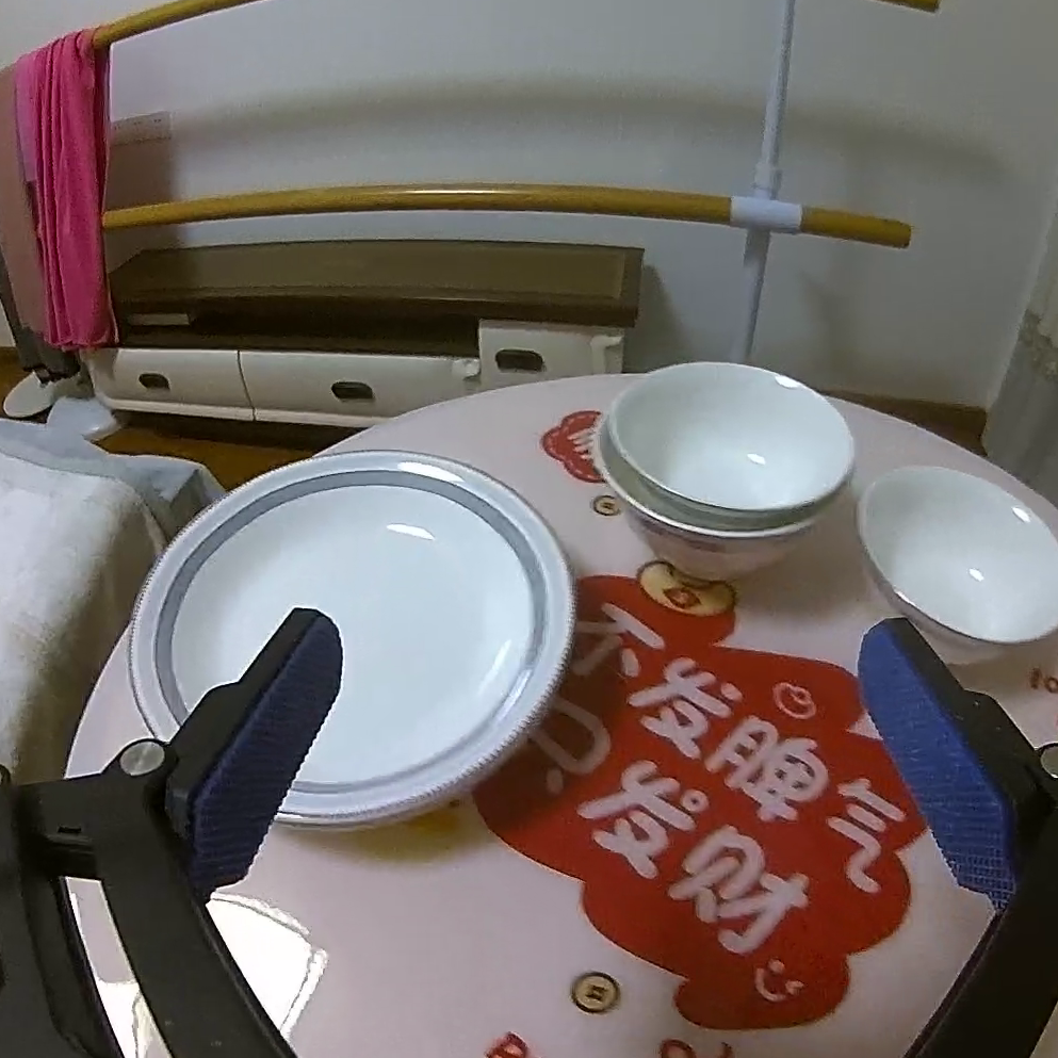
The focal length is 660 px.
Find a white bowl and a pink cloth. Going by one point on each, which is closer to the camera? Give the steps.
White bowl: at (732, 437), depth ≈ 37.8 cm
Pink cloth: at (75, 255), depth ≈ 121.8 cm
Comparison: 37.8 < 121.8
Closer to the camera: white bowl
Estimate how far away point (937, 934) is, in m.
0.184
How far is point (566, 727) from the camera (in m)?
0.275
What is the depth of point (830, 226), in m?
1.110
